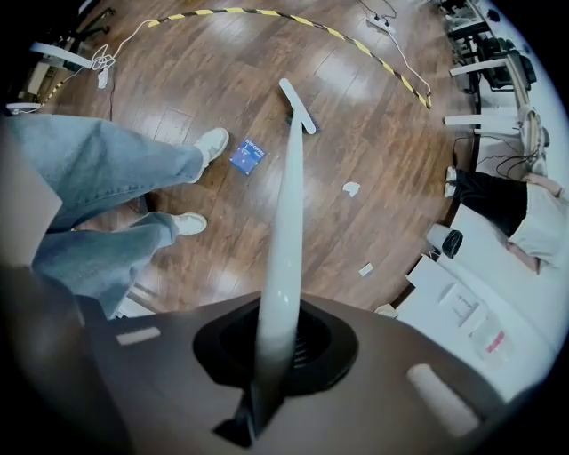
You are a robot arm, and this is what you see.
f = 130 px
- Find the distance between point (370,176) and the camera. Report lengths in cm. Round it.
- 60cm
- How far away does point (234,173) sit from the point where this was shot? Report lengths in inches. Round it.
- 21in
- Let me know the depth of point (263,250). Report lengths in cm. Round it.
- 69cm
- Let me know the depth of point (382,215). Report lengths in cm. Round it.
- 71cm
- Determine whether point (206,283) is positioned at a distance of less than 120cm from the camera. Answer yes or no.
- yes
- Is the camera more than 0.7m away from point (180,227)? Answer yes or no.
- no
